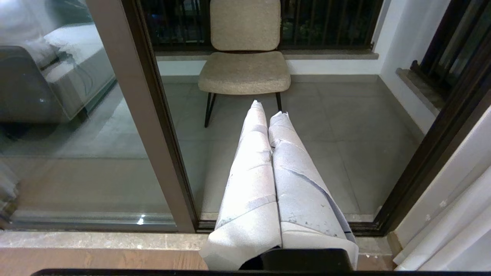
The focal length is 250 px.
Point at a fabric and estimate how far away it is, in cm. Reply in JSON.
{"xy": [244, 19], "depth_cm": 180.0}
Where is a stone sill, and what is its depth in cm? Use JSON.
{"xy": [292, 54], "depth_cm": 210.6}
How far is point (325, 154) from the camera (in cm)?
162.8
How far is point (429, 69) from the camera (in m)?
1.676
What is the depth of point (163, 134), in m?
0.751
